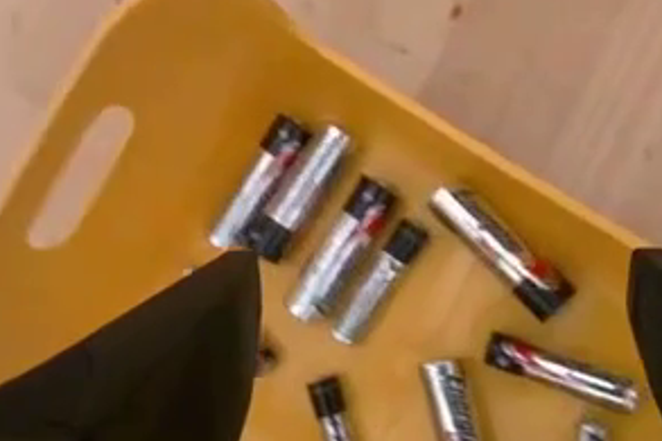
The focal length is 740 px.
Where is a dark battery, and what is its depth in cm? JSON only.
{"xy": [511, 353], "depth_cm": 19.5}
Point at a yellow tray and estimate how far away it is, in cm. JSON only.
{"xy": [204, 59], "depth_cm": 20.0}
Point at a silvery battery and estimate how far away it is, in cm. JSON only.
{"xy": [285, 139], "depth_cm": 22.2}
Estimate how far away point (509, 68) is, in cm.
23.1
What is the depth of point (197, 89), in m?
0.206
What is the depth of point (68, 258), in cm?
20.7
